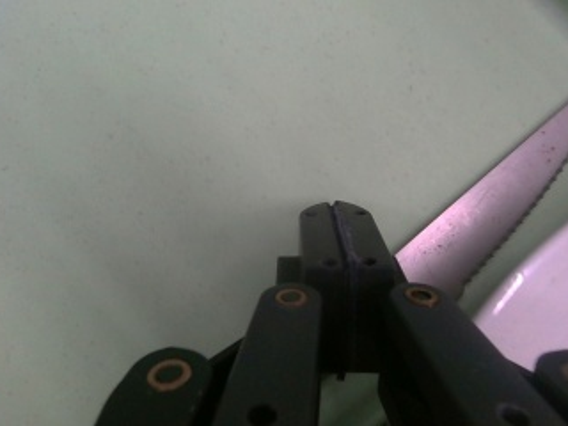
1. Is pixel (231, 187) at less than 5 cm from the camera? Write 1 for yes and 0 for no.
0
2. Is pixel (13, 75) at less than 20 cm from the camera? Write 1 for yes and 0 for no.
1
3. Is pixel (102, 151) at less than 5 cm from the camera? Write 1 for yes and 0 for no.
0
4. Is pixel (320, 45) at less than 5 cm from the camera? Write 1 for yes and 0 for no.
0
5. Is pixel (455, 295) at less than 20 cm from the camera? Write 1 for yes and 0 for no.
1
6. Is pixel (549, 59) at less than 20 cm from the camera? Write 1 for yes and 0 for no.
1
